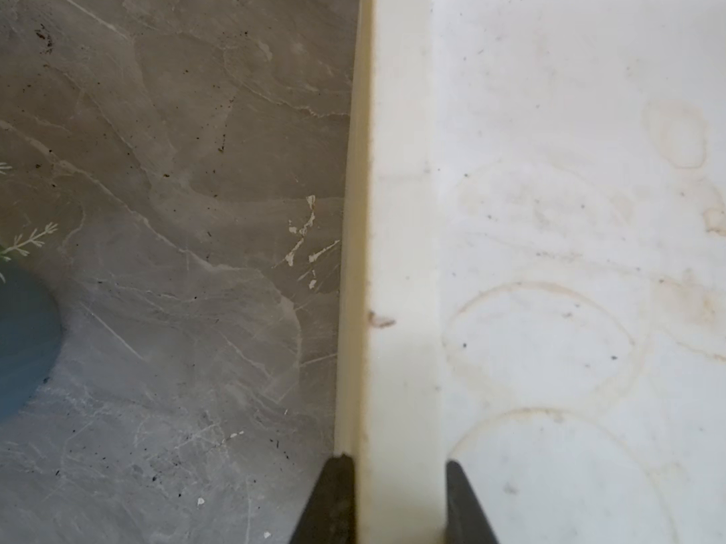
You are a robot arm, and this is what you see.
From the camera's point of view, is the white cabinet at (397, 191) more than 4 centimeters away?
Yes.
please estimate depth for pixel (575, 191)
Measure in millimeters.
The depth of pixel (575, 191) is 131 millimeters.
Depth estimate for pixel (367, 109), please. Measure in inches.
The z-distance from the camera to pixel (367, 109) is 4.0 inches.
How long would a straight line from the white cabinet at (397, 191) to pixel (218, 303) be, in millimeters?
The actual distance between the white cabinet at (397, 191) and pixel (218, 303) is close to 277 millimeters.
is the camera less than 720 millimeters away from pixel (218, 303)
Yes.
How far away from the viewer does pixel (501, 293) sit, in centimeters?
The distance between the lens and pixel (501, 293) is 12.0 centimeters.
